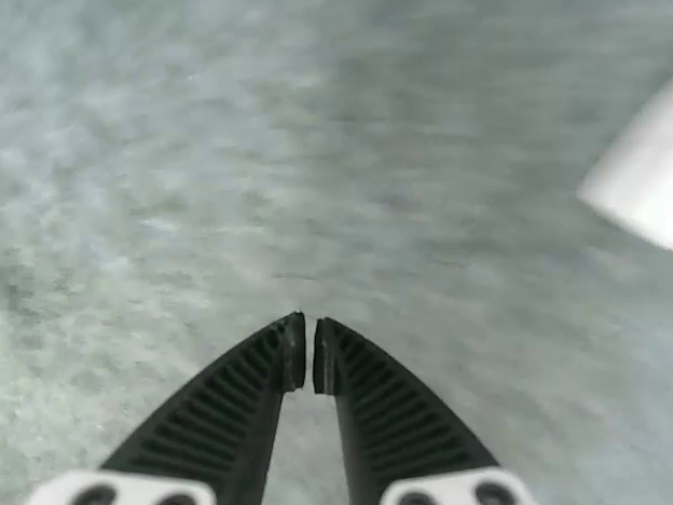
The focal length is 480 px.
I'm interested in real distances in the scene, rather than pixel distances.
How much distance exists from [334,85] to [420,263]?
6.7 centimetres

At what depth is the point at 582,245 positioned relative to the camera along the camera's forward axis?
0.167 metres

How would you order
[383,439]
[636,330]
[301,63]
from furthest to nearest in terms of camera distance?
[636,330] > [301,63] > [383,439]

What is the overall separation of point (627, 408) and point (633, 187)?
3.39 inches

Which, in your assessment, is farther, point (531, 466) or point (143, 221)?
point (531, 466)

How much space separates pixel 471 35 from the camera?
14.9cm

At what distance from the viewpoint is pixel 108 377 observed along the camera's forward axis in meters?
0.194

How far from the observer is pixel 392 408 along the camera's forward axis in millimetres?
94

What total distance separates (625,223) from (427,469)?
0.126 m

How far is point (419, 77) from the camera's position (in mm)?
153

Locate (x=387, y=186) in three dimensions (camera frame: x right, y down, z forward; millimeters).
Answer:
(17, -23, 164)

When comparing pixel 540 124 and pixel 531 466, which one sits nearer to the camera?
pixel 540 124

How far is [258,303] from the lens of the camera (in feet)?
0.592

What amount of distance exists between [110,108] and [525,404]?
183 millimetres

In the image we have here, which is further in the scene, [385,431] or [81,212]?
[81,212]

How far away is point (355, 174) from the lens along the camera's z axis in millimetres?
164

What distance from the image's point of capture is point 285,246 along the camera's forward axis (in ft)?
0.567

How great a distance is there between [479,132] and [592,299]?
73 mm

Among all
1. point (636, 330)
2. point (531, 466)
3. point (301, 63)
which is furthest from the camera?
point (531, 466)

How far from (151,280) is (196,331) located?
0.025m

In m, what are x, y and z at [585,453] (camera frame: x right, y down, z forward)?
(0.099, 0.080, 0.192)

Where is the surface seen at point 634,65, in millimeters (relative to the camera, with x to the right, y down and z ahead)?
(92, -58, 148)

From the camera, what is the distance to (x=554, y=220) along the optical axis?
0.165 meters
